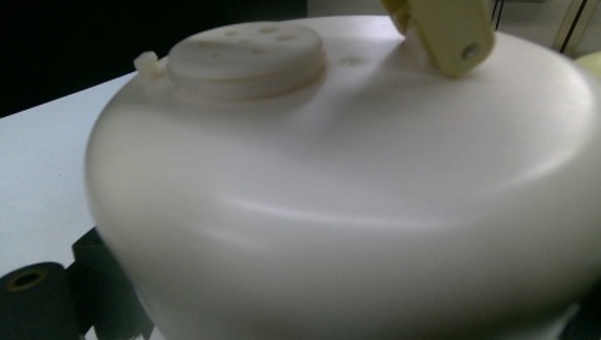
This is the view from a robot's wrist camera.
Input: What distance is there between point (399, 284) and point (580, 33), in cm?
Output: roughly 138.1cm
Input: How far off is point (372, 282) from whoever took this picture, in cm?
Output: roughly 4.8cm
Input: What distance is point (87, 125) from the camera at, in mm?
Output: roughly 295mm
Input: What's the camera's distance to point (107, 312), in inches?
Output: roughly 2.9in
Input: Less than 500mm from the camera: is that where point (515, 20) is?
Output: no
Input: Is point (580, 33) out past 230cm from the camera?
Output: no
